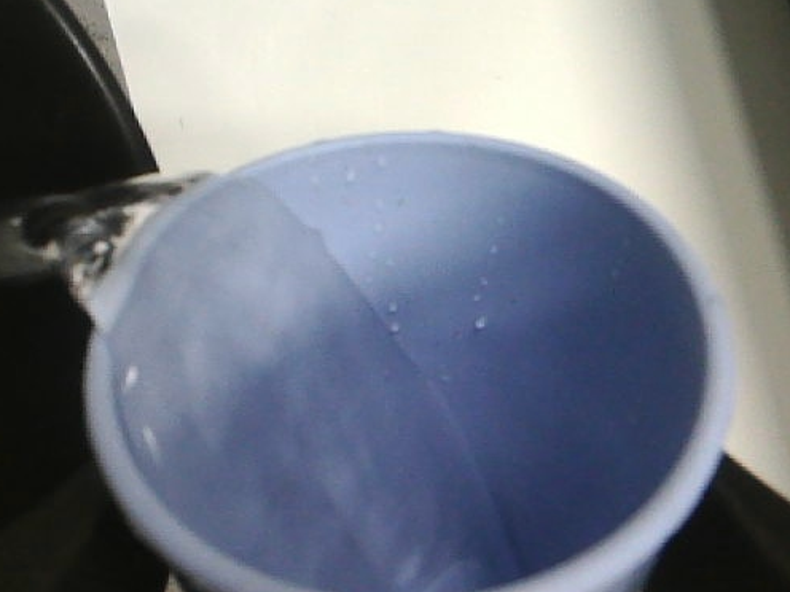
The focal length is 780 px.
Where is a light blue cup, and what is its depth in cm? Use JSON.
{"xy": [408, 395], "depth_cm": 17.1}
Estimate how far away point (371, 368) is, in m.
0.166
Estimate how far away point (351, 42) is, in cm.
37.6
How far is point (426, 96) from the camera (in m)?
0.366
